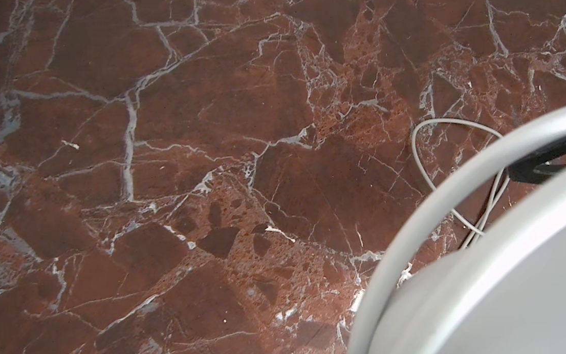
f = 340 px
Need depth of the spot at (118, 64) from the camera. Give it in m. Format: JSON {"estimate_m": 0.315}
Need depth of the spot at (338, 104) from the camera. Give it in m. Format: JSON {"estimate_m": 0.332}
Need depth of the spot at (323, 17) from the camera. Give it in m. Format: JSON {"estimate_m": 0.346}
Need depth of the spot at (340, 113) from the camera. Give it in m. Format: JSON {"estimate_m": 0.330}
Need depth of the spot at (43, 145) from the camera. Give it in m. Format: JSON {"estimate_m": 0.297}
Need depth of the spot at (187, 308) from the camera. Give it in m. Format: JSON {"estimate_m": 0.285}
